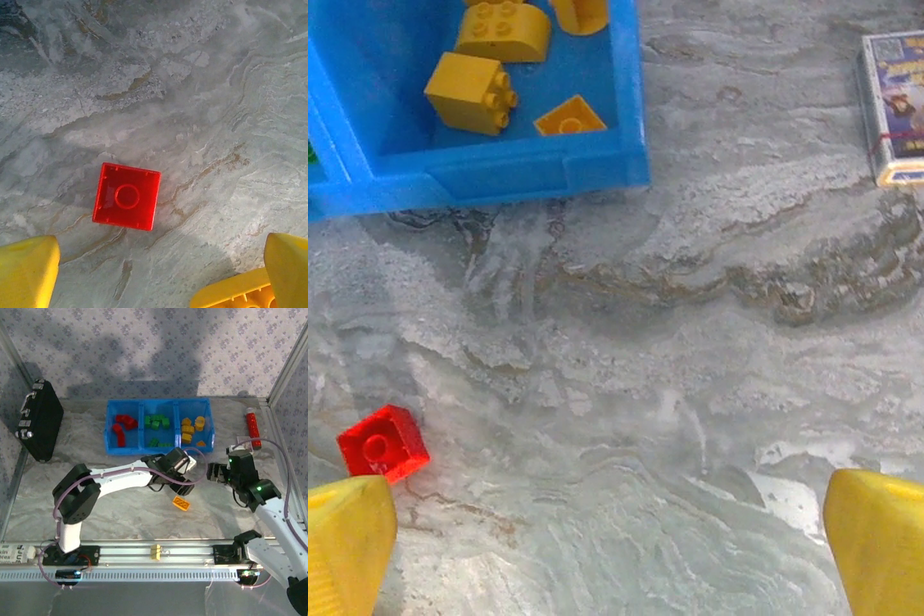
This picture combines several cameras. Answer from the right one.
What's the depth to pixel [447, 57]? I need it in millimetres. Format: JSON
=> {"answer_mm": 300}
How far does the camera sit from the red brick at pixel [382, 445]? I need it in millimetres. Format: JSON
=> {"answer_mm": 246}
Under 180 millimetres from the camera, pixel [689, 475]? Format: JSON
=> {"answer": false}
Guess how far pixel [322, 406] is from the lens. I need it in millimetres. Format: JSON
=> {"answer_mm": 277}
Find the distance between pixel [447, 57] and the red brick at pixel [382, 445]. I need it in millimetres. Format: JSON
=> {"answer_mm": 227}
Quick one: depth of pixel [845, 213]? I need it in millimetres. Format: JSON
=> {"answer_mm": 275}
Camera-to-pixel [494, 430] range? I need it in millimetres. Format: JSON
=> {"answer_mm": 261}
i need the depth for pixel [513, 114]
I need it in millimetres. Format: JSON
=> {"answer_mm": 321}
